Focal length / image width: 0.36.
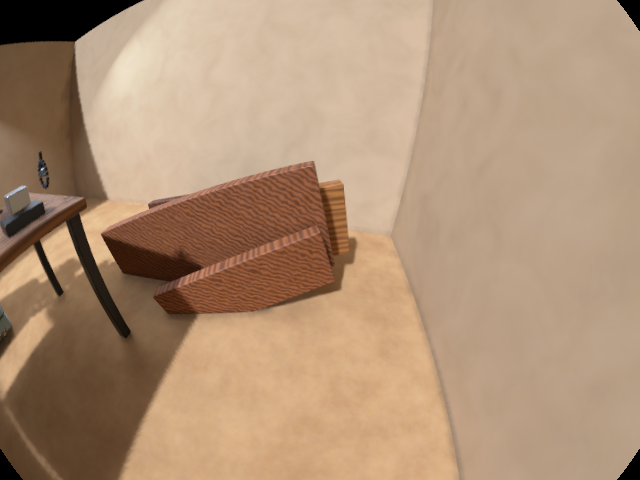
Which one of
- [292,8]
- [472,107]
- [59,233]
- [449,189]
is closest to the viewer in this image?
[472,107]

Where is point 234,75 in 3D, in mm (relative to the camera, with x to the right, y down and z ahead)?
(-783, -1507, 1632)

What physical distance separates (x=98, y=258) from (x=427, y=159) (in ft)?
9.291

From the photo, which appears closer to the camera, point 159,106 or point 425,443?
point 425,443

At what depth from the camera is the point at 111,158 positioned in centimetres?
202.7

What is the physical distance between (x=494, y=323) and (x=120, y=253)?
2.147 metres

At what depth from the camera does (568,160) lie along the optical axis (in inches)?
14.79

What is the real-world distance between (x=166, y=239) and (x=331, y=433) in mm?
1326

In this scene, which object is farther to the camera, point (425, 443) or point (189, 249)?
point (189, 249)

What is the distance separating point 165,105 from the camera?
1749 millimetres

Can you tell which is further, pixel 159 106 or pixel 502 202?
pixel 159 106

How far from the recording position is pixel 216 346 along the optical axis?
0.997 meters

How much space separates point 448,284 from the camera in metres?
1.098

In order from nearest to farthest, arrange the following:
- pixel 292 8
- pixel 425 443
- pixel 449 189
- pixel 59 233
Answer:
pixel 425 443 → pixel 449 189 → pixel 292 8 → pixel 59 233

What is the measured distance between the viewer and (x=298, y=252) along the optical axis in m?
1.124

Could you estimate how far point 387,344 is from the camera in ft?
3.769

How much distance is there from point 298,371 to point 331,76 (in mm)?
2132

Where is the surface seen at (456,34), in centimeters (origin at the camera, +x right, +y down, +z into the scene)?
(92.9, -139.9, 91.6)

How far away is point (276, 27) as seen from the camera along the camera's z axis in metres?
1.394

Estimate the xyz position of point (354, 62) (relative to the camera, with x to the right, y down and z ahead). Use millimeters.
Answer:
(294, -1514, 1543)

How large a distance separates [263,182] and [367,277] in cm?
103.6

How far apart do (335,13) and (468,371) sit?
265.1cm

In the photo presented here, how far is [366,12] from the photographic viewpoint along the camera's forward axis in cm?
127.4
